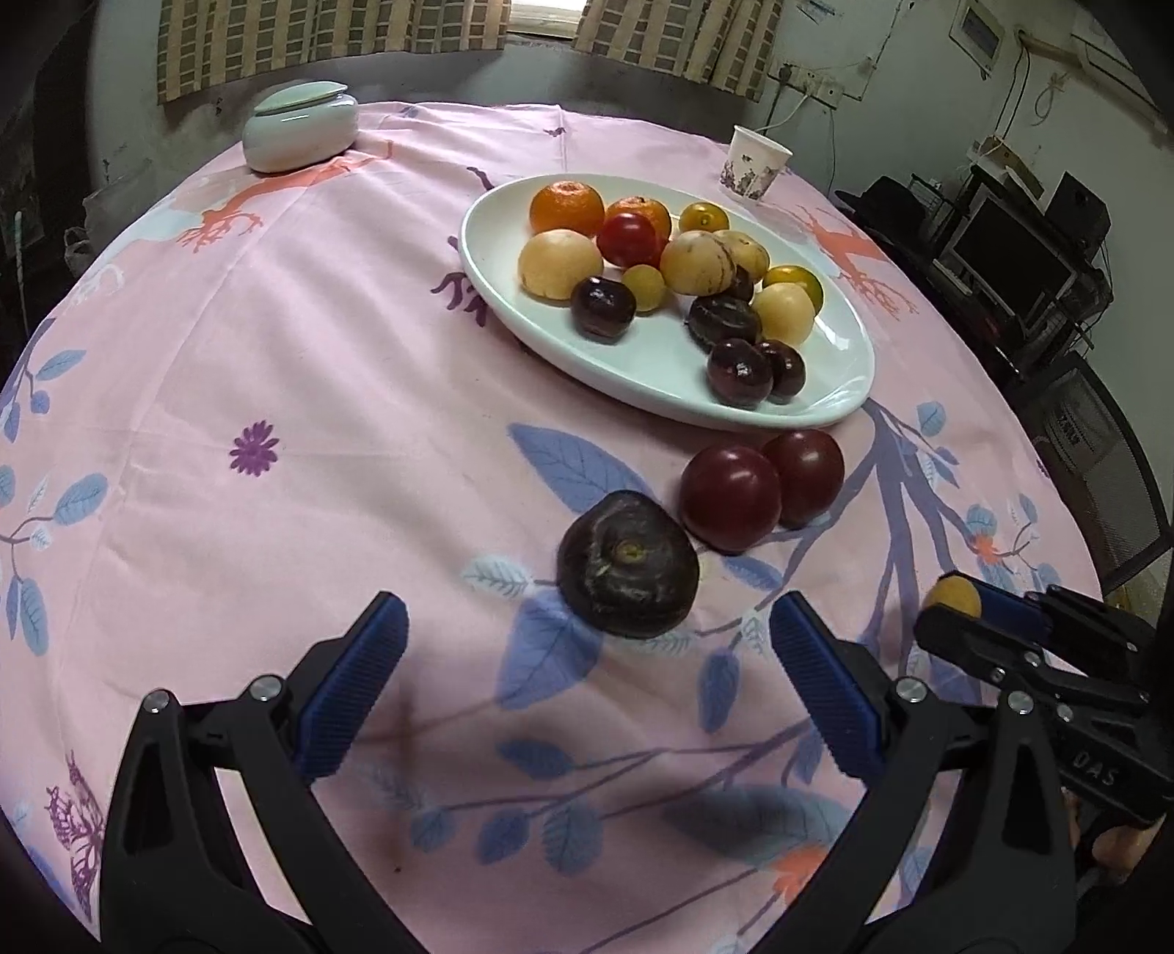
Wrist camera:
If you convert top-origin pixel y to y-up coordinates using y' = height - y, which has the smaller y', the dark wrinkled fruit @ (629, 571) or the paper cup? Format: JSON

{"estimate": "the dark wrinkled fruit"}

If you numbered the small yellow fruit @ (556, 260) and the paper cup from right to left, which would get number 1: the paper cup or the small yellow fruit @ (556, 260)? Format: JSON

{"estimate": "the paper cup"}

